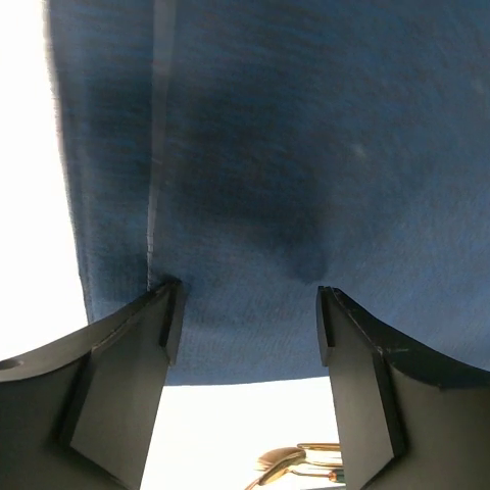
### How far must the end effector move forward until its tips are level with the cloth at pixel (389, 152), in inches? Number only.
0.9

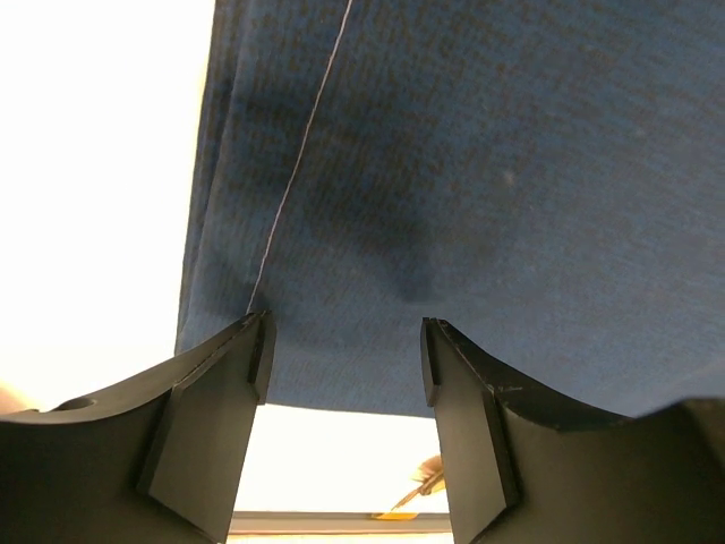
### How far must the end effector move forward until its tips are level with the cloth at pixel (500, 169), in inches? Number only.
0.8

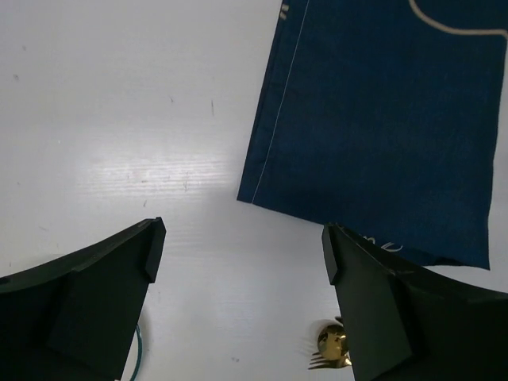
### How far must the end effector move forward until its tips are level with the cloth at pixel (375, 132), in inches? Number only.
7.9

